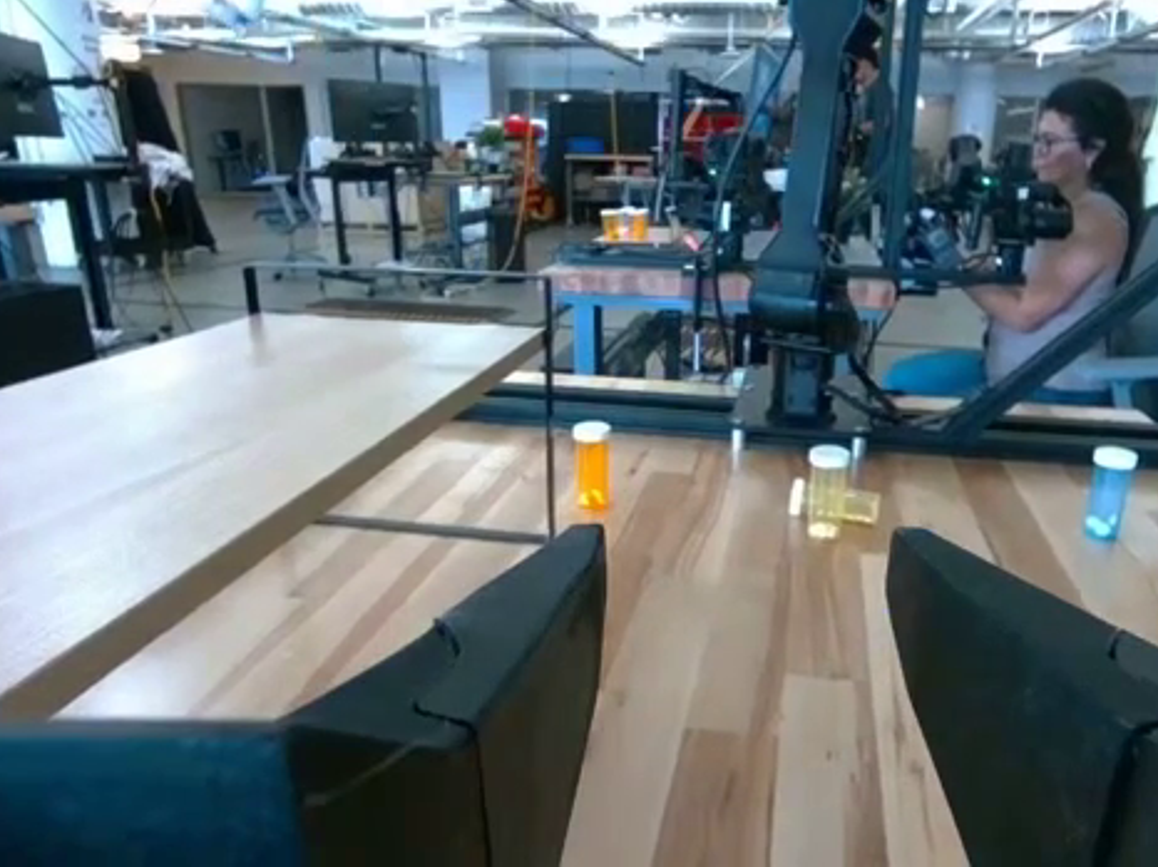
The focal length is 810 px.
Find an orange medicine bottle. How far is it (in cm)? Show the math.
Position in the image: (592, 433)
Opposite edges: (591, 421), (591, 508)
Size in the image = 508 - 421 = 87 px
Actual size ≈ 6.5 cm
Distance from the camera = focal length × actual size / size in the image = 810 × 6.5 / 87 = 60.5 cm
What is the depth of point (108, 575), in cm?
20.8
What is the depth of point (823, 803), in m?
0.33
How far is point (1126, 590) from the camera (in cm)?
49.6
